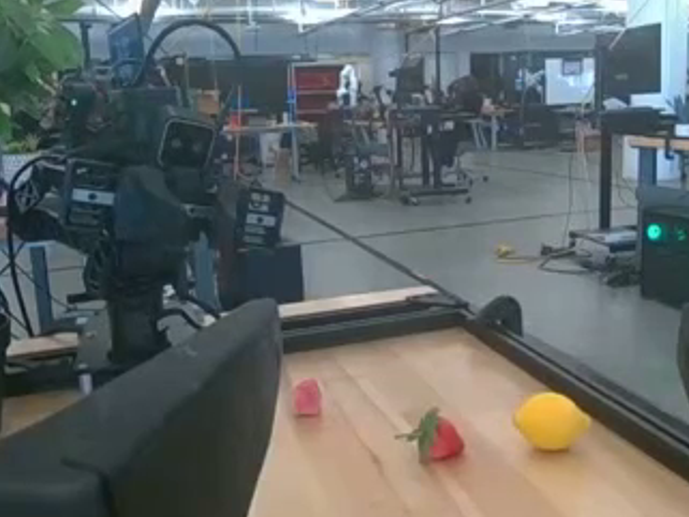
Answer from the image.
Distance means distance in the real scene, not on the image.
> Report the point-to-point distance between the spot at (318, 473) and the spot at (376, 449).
The distance is about 2.1 inches.
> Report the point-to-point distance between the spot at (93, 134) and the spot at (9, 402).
The distance is about 11.4 inches.
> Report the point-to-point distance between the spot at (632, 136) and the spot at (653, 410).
The distance is about 146.6 inches.
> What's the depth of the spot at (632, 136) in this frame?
152.8 inches.
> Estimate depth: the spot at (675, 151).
The camera is 141.2 inches from the spot at (675, 151).
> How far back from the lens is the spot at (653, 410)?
The spot at (653, 410) sits about 21.4 inches away.
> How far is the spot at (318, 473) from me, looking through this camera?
20.7 inches or so.
